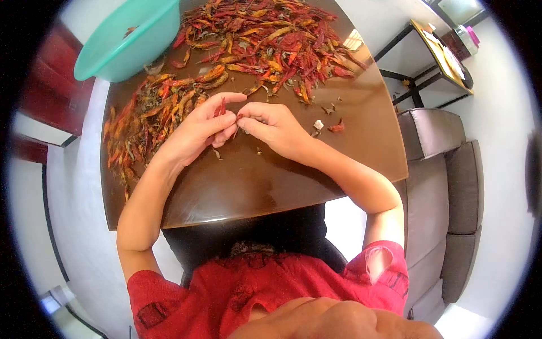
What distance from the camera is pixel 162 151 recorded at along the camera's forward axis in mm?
210

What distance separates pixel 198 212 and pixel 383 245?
0.341 meters

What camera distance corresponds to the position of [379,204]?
0.285 metres

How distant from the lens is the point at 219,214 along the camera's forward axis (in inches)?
12.38

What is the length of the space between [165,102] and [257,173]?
23.5cm

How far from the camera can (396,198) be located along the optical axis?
28.4 centimetres

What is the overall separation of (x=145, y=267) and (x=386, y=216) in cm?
45.8

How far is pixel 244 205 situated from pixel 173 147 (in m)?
0.174

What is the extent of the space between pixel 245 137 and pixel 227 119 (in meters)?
0.087

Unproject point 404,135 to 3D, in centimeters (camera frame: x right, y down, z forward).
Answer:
(66.4, -19.2, 69.2)

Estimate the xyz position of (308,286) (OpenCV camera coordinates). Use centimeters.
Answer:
(5.6, 19.1, 24.3)

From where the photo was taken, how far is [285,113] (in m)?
0.238

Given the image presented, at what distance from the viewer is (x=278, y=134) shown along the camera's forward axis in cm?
23.8

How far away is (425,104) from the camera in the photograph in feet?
4.047

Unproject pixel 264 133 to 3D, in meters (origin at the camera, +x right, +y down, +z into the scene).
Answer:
(-0.015, -0.055, 0.240)

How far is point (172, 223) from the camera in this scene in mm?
291

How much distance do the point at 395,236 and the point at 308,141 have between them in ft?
0.790

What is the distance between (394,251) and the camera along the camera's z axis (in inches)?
8.68
